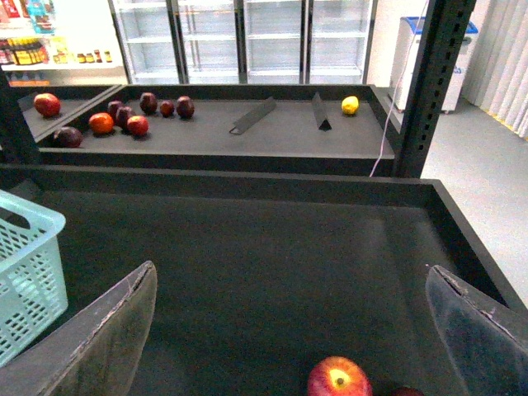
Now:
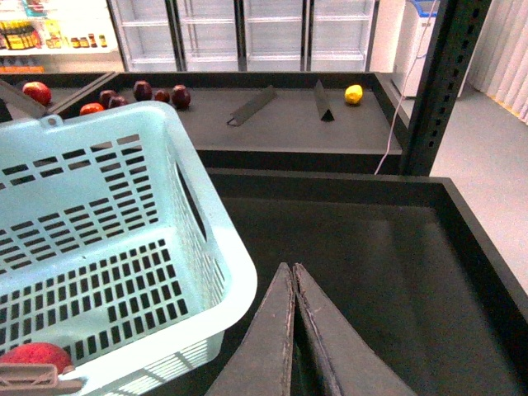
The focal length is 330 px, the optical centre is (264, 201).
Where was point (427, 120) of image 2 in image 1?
[417, 125]
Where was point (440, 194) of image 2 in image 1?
[430, 194]
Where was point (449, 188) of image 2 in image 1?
[438, 189]
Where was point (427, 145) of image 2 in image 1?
[417, 149]
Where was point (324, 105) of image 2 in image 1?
[322, 115]
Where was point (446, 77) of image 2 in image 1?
[433, 86]
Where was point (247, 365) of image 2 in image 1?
on the gripper
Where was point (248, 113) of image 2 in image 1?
[250, 123]
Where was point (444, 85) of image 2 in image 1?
[430, 92]
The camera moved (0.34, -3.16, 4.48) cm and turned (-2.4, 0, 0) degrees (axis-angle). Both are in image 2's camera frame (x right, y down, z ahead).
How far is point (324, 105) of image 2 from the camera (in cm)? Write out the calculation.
Match in image 1: (322, 115)
Lens distortion: small
Corrected for the turn = (322, 115) rotated by (2.4, 0, 0) degrees = (323, 100)
Parallax in y = 100 - 105 = -5 px, too small to triangulate
Depth ≈ 124.8 cm
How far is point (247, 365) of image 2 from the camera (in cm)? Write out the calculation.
Match in image 1: it moves with the camera, so can't triangulate
Depth ≈ 6.1 cm
